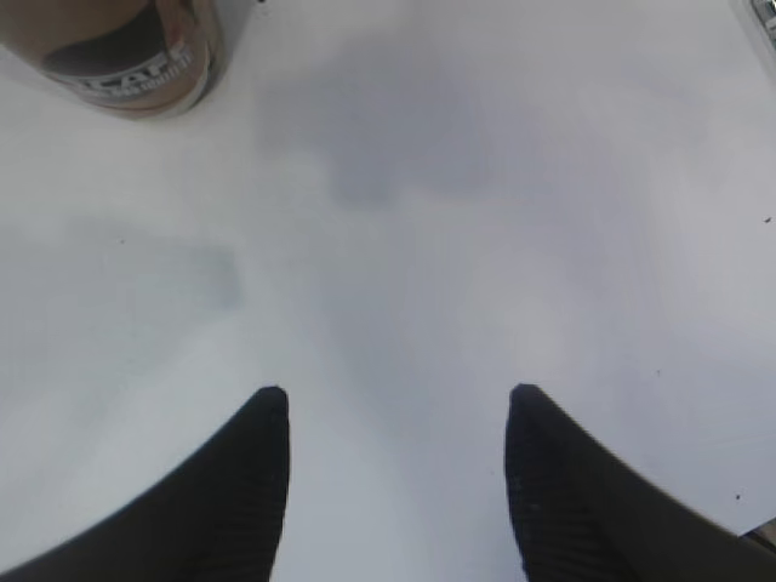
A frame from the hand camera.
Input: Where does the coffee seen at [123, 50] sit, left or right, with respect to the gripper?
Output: It's left for the coffee seen at [123, 50].
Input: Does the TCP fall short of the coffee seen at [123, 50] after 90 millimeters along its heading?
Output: no
